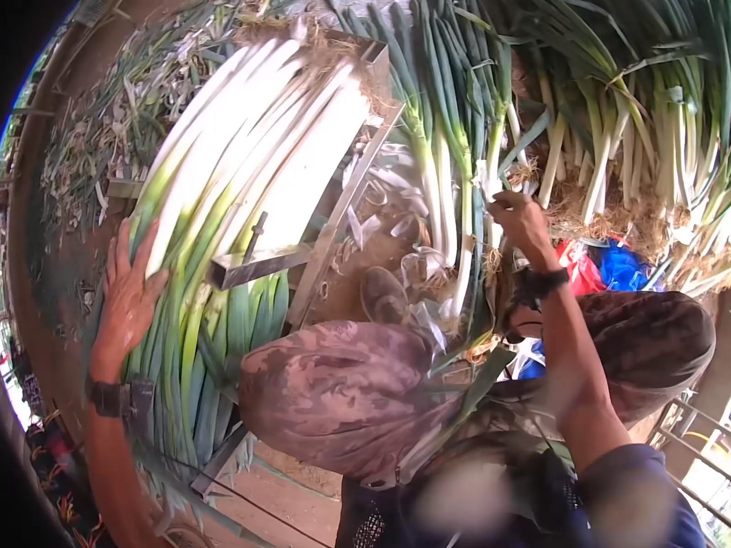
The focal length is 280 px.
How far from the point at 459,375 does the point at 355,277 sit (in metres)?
0.381

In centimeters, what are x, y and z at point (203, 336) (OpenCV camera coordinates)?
(-21.3, 7.8, 31.5)

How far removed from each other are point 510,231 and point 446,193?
0.259 m

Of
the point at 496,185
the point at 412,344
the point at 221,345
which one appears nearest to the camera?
the point at 221,345

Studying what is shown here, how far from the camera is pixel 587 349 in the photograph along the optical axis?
0.860 feet

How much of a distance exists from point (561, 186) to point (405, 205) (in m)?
0.407

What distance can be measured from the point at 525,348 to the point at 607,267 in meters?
0.330

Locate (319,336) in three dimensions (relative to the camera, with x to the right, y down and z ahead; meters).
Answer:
(-0.054, 0.071, 0.316)

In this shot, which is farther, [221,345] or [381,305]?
[381,305]

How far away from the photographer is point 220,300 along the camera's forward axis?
12.60 inches

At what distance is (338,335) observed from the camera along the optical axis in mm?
345

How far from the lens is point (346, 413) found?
0.258 metres

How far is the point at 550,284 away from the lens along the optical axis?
1.021ft

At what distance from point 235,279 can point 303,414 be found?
14.3cm

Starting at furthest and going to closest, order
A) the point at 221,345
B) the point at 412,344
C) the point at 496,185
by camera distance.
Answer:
the point at 496,185 → the point at 412,344 → the point at 221,345

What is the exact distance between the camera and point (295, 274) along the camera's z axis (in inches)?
21.21

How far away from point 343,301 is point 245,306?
401mm

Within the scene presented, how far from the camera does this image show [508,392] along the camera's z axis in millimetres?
366

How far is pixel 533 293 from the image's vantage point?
14.33 inches

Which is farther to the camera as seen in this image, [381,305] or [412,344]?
[381,305]

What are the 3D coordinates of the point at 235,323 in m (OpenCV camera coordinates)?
(-0.164, 0.060, 0.322)

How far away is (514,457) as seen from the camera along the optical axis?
296mm
